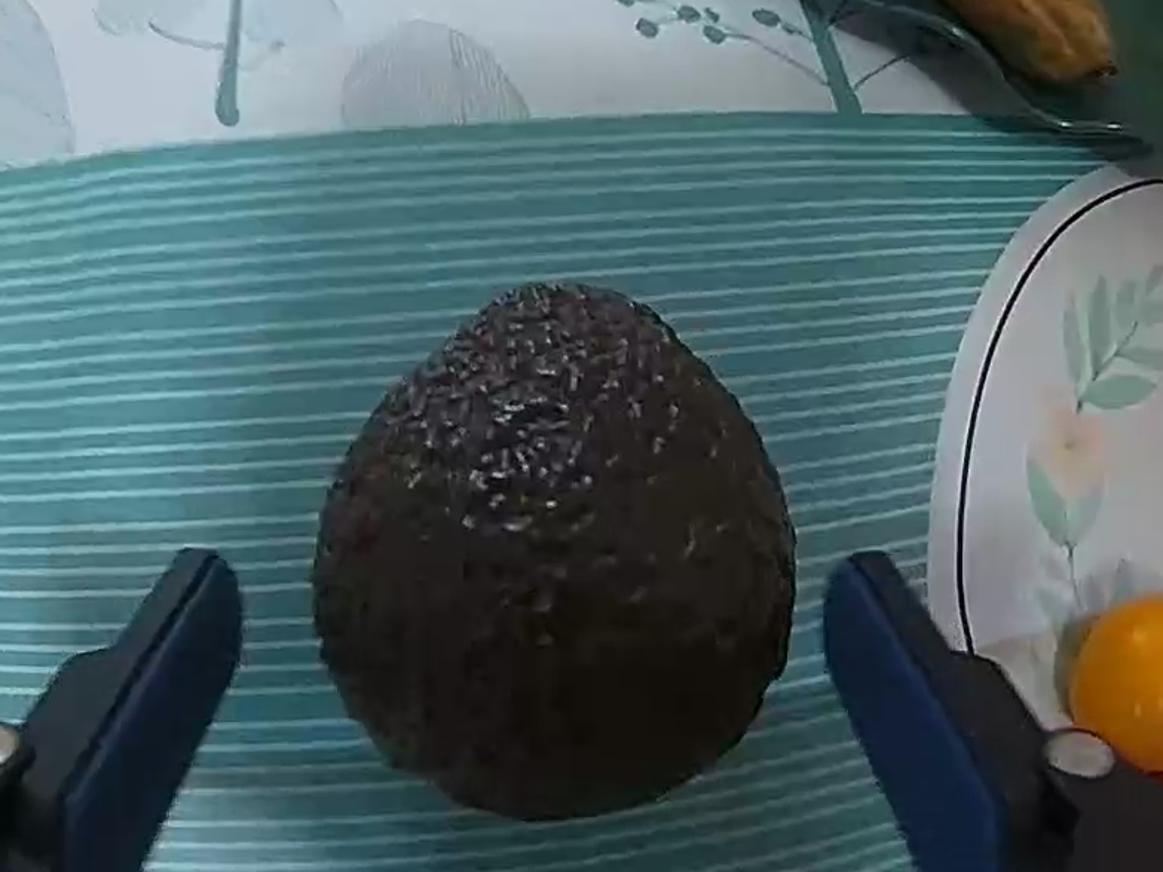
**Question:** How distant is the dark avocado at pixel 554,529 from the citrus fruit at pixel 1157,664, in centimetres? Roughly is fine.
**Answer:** They're about 12 centimetres apart.

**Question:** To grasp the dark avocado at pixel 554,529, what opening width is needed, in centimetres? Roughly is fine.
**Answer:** Roughly 6 centimetres.

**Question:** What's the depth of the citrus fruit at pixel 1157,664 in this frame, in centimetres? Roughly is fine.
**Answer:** The citrus fruit at pixel 1157,664 sits about 12 centimetres away.

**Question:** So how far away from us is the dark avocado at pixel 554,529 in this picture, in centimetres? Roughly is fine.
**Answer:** Looks like 9 centimetres.

